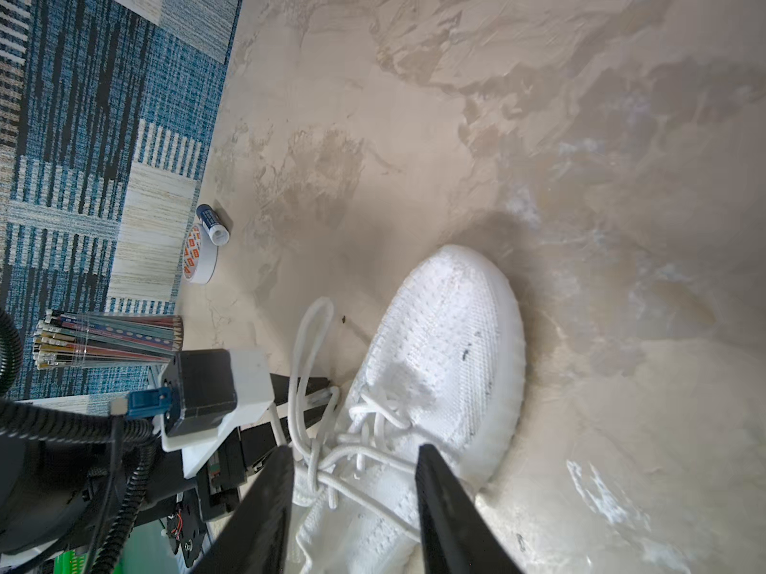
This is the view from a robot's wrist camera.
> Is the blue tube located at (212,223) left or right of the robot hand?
left
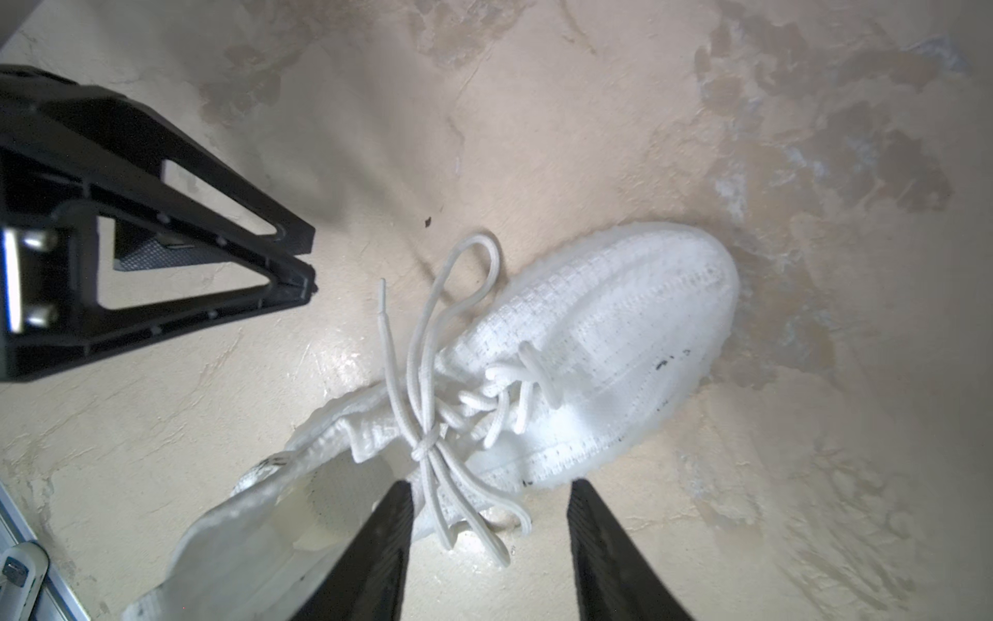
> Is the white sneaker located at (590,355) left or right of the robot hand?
right
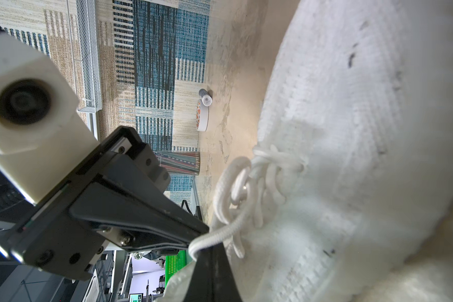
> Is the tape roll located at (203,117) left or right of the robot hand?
left
